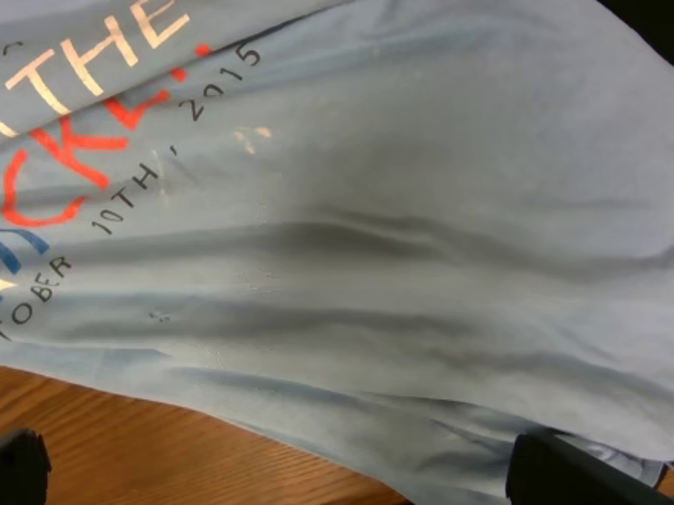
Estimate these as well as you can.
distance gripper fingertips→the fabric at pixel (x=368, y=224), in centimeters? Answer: 21.6
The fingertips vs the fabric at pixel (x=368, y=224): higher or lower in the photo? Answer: lower
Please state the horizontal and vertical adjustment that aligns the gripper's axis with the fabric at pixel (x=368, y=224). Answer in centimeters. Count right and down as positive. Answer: (5.2, 2.4)
